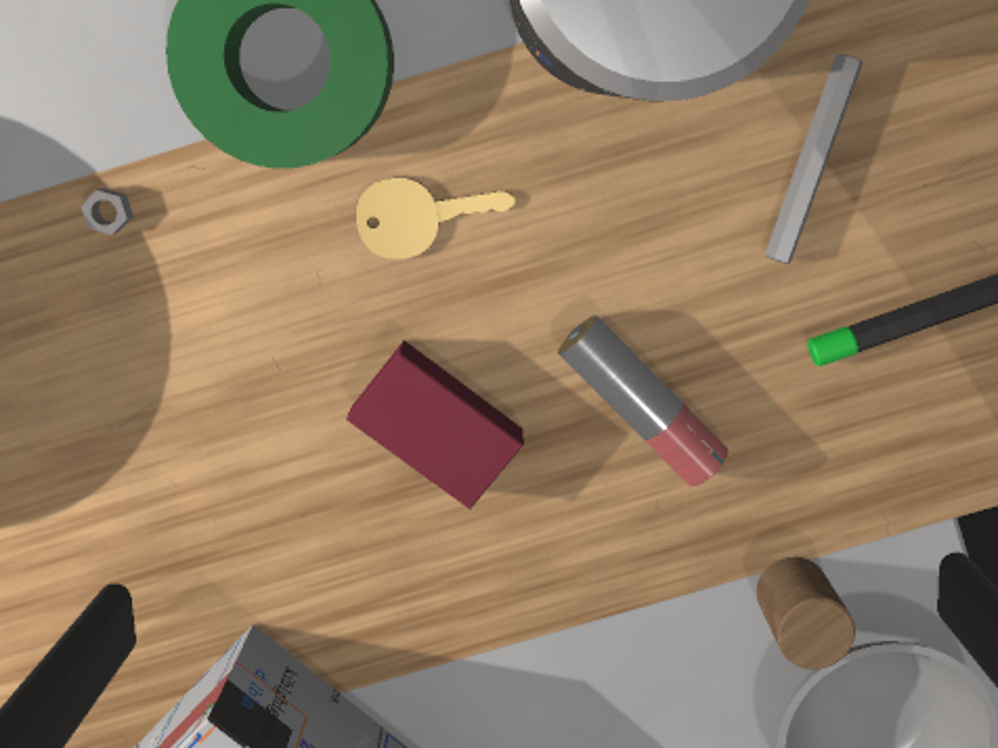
Query: Relative to where the hand is now, is the battery left or right?
Result: right
Query: What is the Euclidean distance from the gripper fingertips to the key (meters)? Just the number.
Result: 0.229
Query: What lateral offset separates the driver bit from the gripper's fingertips (meters)? Just the number. Count right as positive.
Result: 0.093
Query: Fingertips to the nut, what's the distance (meters)? Just the number.
Result: 0.264
Query: So if I just push forward from here, do I pass within 0.02 m of the block at (437, 424)? Answer yes or no.
Result: no
Query: TCP to the roll of tape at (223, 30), side/vertical/depth components (meters)? Just the number. Count right and up and forward as positive.
Result: -0.091, 0.080, 0.208
Query: Report the cylinder at (806, 612)'s offset above or below the gripper's aim line in the end effector's frame. (Unit: meters) Just the number. Count up as positive.
Result: -0.106
